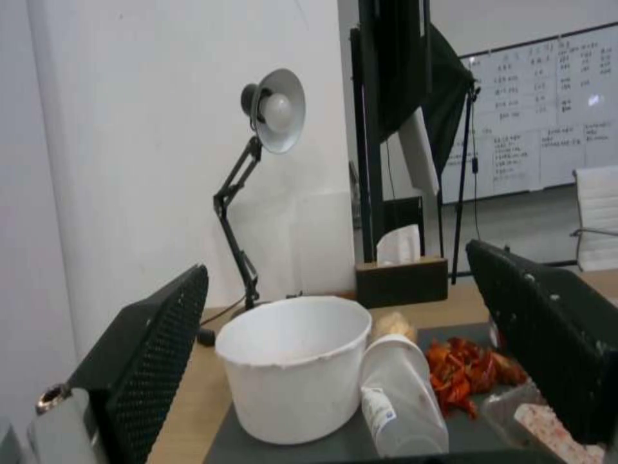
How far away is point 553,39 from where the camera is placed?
2403 millimetres

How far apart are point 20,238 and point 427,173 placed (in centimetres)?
138.6

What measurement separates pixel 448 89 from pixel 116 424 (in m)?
1.572

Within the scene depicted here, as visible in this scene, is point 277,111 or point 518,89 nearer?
point 277,111

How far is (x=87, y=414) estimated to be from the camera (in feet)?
0.207

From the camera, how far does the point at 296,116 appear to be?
2.038 feet

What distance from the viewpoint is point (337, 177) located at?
869 millimetres

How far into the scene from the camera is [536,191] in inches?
98.91

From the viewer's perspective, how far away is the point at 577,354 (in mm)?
76

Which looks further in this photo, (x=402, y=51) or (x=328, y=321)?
(x=402, y=51)

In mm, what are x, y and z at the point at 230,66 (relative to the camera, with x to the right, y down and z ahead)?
(-220, -361, 879)

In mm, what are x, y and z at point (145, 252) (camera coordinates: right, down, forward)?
(-494, 37, 945)

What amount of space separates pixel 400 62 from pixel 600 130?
100.81 inches

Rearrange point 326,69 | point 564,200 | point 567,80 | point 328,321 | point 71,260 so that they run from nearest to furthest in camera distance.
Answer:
point 328,321 < point 326,69 < point 71,260 < point 567,80 < point 564,200

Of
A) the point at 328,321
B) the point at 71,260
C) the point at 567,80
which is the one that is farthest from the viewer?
the point at 567,80

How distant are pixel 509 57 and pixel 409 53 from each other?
2.190 m

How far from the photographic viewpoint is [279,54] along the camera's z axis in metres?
0.865

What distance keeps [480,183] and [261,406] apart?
2651mm

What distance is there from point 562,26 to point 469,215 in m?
1.277

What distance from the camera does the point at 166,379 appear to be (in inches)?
3.39

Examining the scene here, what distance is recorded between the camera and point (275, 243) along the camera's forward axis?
2.969 feet

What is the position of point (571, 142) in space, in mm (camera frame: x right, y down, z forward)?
(2084, -559, 2452)
